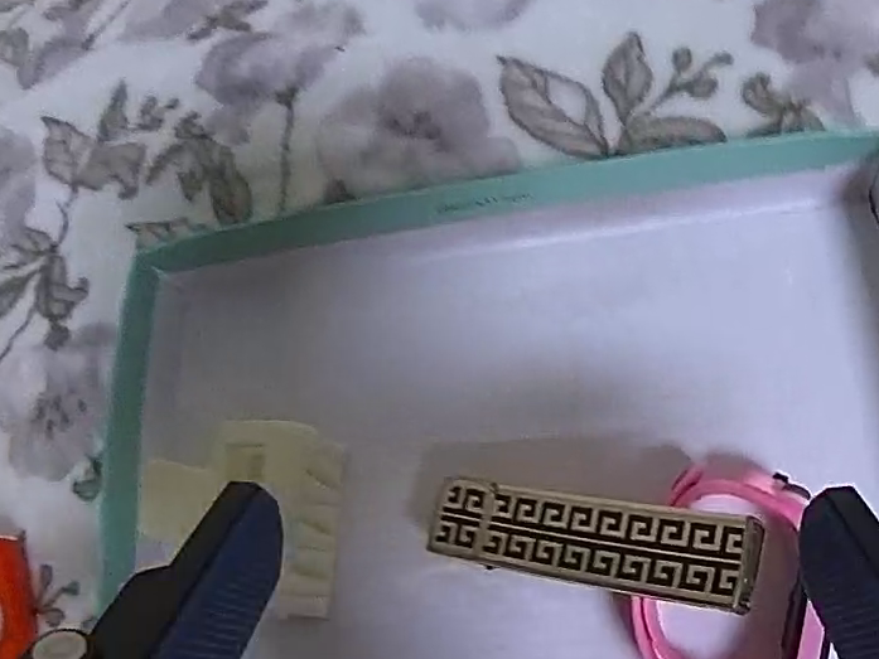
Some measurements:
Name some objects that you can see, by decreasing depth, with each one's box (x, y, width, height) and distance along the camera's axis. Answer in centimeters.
- pale yellow plastic piece: [212, 421, 132, 198], 18.7 cm
- patterned rectangular block: [428, 478, 336, 136], 15.6 cm

